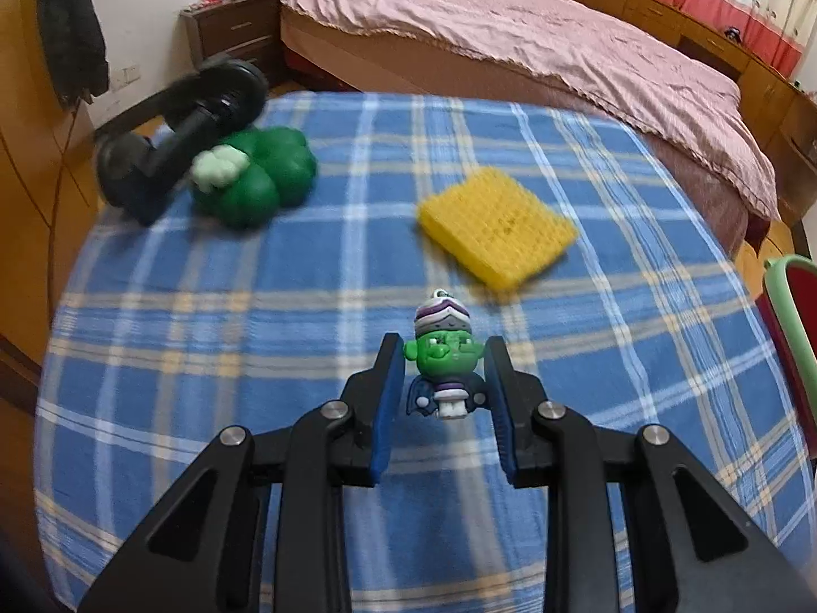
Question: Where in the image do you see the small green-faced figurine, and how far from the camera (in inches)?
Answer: x=438, y=362, 4.3 inches

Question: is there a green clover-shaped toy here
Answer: yes

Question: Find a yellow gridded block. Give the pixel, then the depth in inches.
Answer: x=497, y=227, 8.2 inches

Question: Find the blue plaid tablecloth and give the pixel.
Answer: x=226, y=311

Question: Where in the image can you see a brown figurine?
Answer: This image doesn't seem to have a brown figurine in it.

